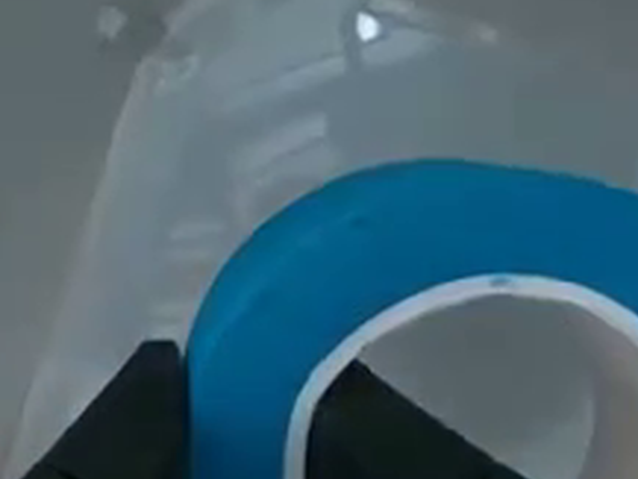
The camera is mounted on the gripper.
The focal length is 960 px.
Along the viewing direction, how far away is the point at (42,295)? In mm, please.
143 mm
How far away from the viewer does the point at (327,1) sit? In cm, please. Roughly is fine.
15 cm
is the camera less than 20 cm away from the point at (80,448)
Yes
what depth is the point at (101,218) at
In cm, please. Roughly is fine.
15 cm
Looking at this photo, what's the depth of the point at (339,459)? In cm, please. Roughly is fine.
8 cm
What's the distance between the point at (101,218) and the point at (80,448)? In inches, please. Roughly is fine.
3 in
